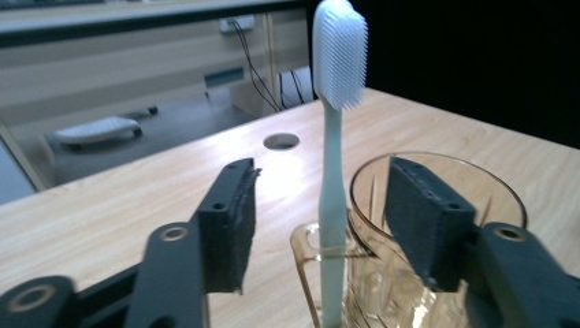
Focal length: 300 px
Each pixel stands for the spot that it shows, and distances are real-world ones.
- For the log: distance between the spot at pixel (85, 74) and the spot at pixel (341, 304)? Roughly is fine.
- 1403 mm
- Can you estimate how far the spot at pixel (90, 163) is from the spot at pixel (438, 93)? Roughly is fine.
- 1784 mm
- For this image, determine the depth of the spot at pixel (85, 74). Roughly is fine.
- 1187 mm
